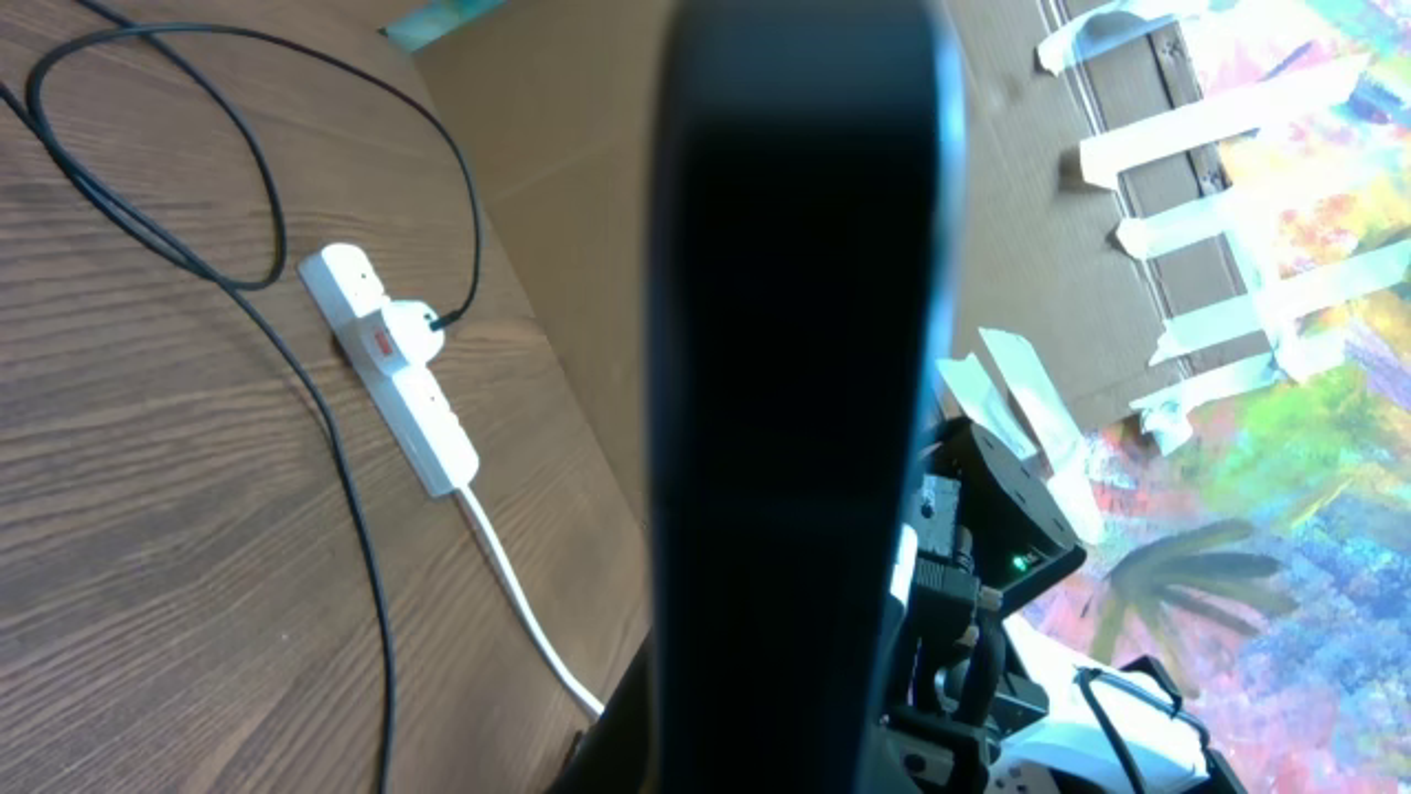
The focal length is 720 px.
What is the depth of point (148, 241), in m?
0.40
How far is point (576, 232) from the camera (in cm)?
94.8
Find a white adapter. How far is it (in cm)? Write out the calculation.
Position in the image: (389, 340)
Opposite edges: (337, 242), (473, 475)
Size in pixels = sqrt((473 - 337)^2 + (475 - 242)^2) = 270 px
Real size: about 20.5 cm
Depth = focal length * real size / size in pixels = 720 * 20.5 / 270 = 54.7 cm
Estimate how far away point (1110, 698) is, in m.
0.39
